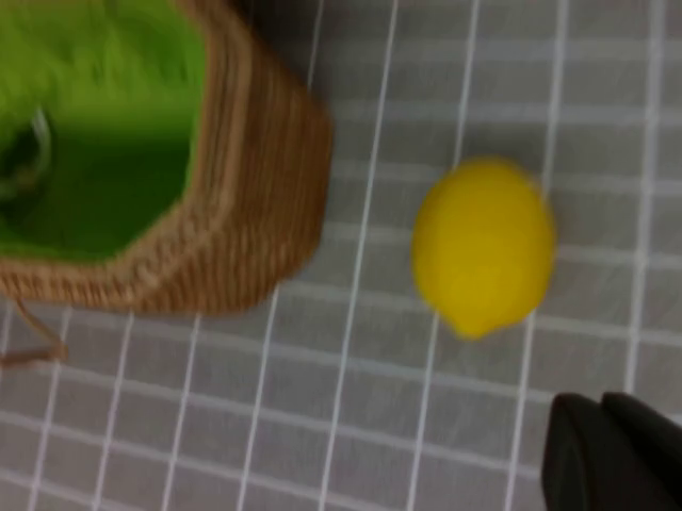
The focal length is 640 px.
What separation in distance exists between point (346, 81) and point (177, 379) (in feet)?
0.774

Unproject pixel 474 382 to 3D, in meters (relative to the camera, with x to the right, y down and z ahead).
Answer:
(0.085, 0.072, 0.384)

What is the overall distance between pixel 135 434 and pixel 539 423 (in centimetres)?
26.7

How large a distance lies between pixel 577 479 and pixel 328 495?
12.76 inches

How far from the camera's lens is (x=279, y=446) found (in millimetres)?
408

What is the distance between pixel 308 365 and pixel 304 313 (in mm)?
34

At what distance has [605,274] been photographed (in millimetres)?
372

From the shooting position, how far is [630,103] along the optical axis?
0.389m

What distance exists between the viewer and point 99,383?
46.0cm

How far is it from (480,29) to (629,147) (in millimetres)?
121

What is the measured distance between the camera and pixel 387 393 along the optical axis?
1.298 ft

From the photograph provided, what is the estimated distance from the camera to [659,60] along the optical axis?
0.390 metres

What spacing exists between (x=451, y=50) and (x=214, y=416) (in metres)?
0.289

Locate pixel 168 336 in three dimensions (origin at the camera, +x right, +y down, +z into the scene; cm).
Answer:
(-11.4, 5.2, 44.9)

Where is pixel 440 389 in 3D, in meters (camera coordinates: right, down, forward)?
(0.066, 0.077, 0.388)

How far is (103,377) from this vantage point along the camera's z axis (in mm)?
460

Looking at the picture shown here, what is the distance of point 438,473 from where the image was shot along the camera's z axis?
1.246ft

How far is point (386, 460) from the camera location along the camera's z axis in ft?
1.276
